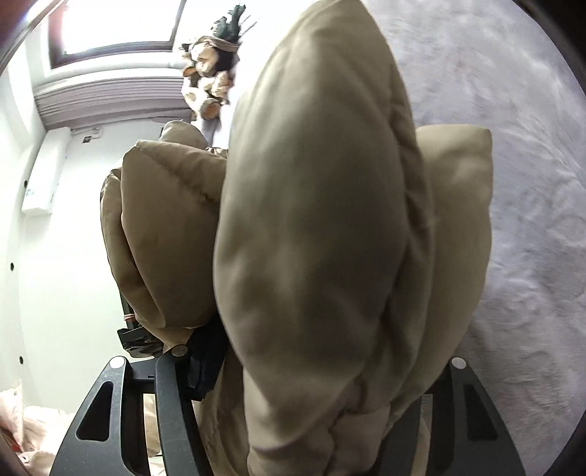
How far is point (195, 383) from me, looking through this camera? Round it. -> 6 centimeters
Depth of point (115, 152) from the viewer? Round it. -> 157 centimeters
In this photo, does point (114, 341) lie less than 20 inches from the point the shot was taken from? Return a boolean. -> false
